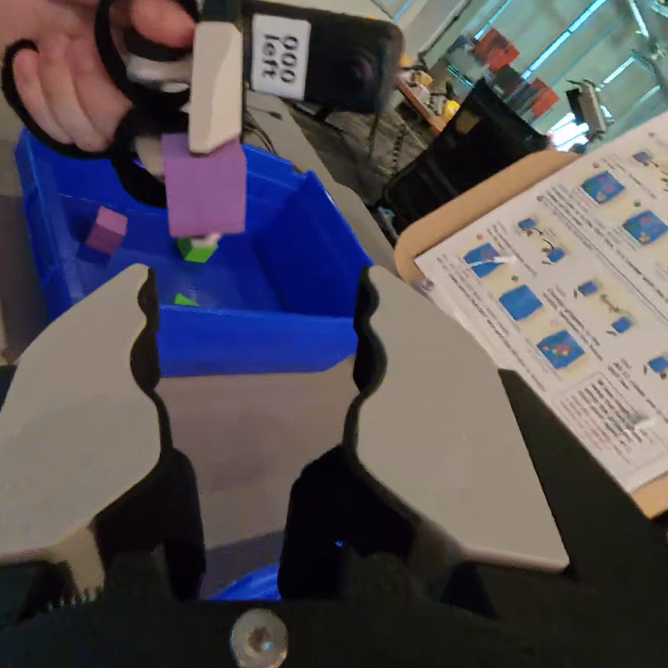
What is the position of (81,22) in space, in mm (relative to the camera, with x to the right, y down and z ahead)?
(-113, -140, 197)

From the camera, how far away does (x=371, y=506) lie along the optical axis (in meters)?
0.07

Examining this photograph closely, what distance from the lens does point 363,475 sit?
0.07 m

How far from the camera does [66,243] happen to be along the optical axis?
29.9 cm

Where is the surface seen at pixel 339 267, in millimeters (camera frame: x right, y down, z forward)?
(3, -70, 509)

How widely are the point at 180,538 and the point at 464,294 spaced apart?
0.37m

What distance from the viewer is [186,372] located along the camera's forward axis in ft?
1.19

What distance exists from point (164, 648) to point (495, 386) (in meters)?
0.07

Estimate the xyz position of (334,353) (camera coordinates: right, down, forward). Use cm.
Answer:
(-0.3, 1.7, 46.0)

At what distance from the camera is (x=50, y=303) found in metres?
0.29

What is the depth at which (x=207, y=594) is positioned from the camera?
29.1 cm

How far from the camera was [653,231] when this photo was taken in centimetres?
53.8

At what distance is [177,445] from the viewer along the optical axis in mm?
333

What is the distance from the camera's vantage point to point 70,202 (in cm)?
39.1
